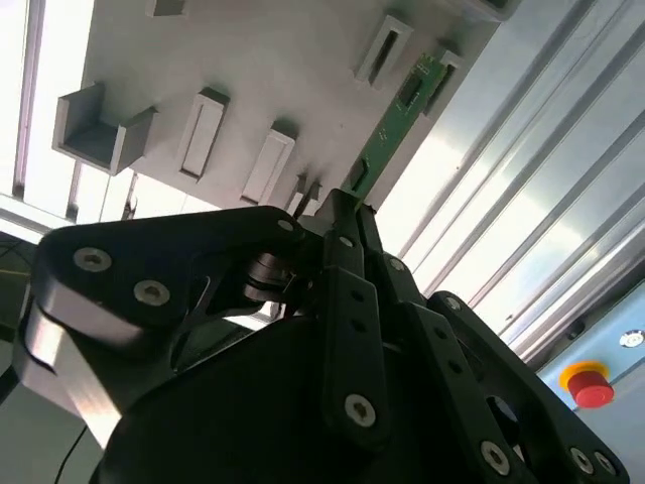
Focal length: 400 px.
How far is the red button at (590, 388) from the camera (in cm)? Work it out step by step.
Real span: about 2.8 cm
Edge pixels: (573, 398), (606, 381)
Apparent span = sqrt((606 - 573)^2 + (398 - 381)^2) = 37 px
Distance = focal length * real span / apparent span = 400 * 2.8 / 37 = 30.3 cm
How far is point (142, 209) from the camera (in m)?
0.30
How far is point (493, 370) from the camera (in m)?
0.11
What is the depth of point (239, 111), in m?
0.25
